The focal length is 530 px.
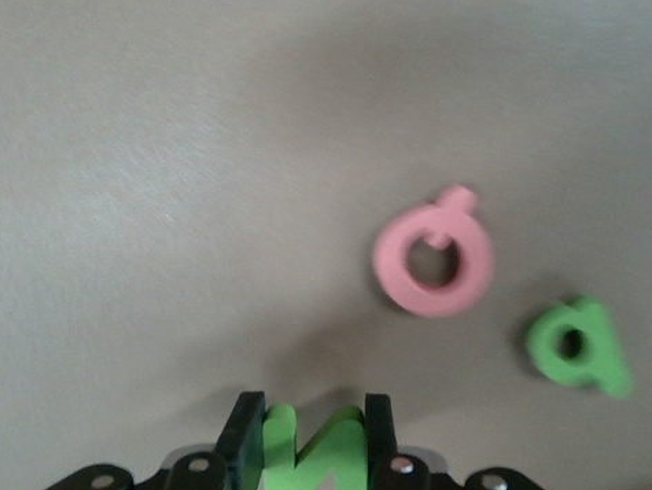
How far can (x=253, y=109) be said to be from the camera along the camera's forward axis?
0.510 feet

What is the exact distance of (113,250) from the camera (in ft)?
0.546

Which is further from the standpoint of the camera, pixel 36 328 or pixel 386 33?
pixel 36 328

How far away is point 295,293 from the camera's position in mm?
167

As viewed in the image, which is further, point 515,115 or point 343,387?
point 343,387

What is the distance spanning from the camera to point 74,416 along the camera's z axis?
7.05 inches

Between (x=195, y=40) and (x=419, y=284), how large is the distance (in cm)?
9.6

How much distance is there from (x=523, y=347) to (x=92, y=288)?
5.42 inches

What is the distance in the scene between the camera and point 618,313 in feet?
0.537

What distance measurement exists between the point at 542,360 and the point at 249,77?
0.398ft

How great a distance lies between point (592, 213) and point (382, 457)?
0.316 ft

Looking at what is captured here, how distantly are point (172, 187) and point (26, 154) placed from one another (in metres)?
0.044

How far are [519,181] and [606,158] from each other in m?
0.026

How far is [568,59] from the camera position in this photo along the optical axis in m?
0.148

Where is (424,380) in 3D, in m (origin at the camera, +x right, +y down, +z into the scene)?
(0.032, 0.044, 0.171)

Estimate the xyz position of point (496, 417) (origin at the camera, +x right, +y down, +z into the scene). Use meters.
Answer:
(0.056, 0.057, 0.173)

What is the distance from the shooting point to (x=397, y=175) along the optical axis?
0.517 feet

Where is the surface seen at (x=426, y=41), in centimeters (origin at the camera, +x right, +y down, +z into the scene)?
(2.8, -5.8, 14.9)

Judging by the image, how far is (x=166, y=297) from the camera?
169mm

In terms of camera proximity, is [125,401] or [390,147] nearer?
[390,147]

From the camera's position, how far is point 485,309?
16.5cm
